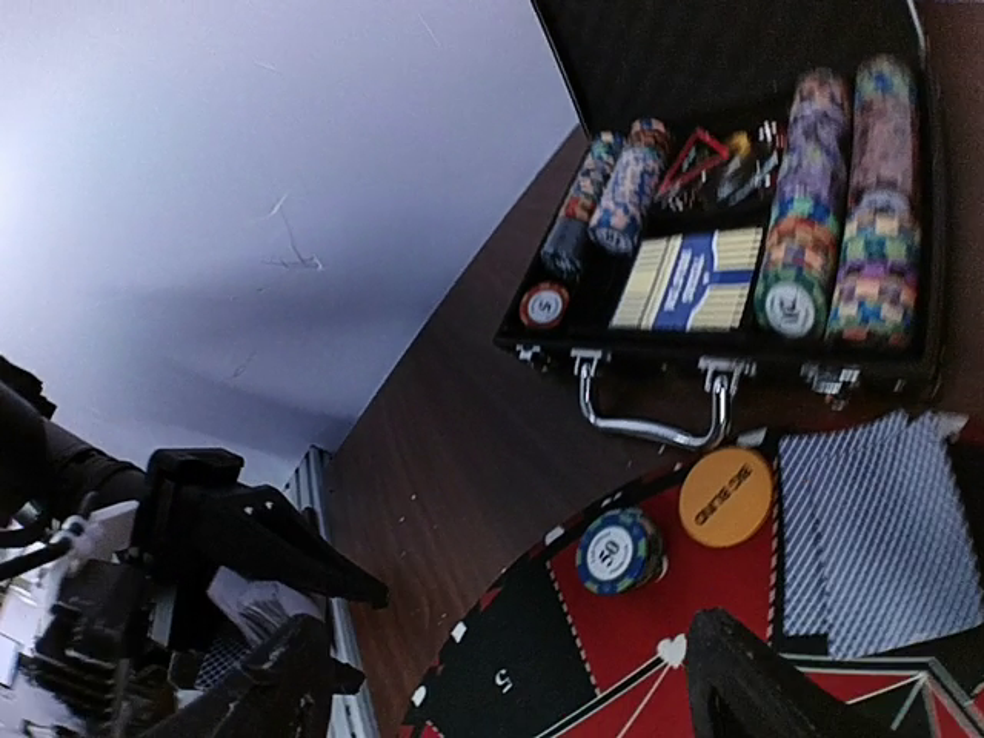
Query: If this photo were printed as a transparency, would the briefcase appear on the left or right when viewed face-down?
a: right
b: left
Result: b
Query: Assuming grippers parked at each side edge of the image and the closer one picks things up, will the left gripper pick up the briefcase?
a: yes
b: no
Result: b
Query: If a printer prints this photo starting from its top edge, which of the orange disc or the briefcase gets printed first?
a: the orange disc
b: the briefcase
Result: b
